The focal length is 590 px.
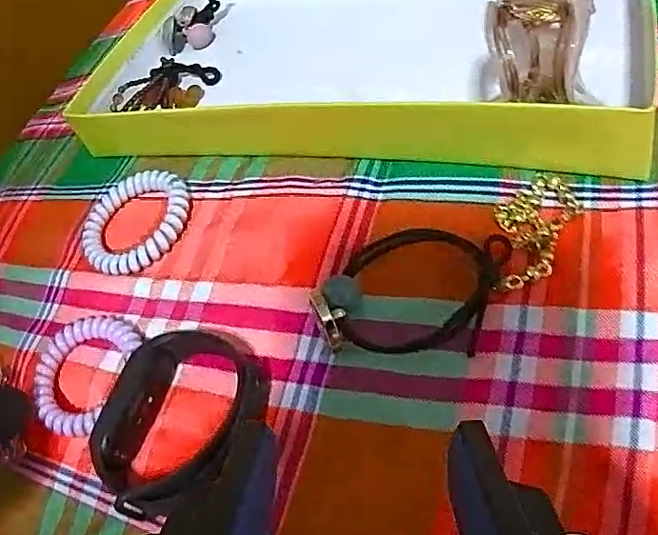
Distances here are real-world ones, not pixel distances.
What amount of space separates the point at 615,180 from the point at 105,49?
36.6 centimetres

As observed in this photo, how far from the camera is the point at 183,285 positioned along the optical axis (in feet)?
0.747

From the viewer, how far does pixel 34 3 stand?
78.1 centimetres

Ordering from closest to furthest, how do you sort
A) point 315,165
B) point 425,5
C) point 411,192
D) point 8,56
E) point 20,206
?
point 411,192, point 315,165, point 425,5, point 20,206, point 8,56

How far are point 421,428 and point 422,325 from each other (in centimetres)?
3.4

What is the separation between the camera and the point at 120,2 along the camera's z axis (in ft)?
2.590

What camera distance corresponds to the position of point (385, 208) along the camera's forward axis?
215 mm

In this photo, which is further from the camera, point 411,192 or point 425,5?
point 425,5

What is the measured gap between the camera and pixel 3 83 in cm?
91.8

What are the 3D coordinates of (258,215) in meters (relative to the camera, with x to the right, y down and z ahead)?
(-0.028, -0.021, 0.234)

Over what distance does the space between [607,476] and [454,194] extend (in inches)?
4.43

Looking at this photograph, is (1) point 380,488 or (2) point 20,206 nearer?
(1) point 380,488

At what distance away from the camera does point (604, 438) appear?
142mm

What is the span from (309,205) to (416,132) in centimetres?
5.0

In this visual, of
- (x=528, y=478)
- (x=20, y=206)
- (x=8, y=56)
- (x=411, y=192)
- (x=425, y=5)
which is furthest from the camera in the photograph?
(x=8, y=56)

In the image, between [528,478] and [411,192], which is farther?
[411,192]

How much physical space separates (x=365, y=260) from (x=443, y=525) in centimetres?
9.4

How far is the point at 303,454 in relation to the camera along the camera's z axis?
0.171 metres

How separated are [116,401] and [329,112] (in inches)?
5.05

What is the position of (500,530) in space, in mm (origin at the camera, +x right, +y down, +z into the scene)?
(26, 40, 81)

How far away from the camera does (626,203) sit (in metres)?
0.181

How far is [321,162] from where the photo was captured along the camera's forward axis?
0.789 ft

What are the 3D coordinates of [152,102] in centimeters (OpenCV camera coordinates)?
(-9.6, -9.0, 30.1)
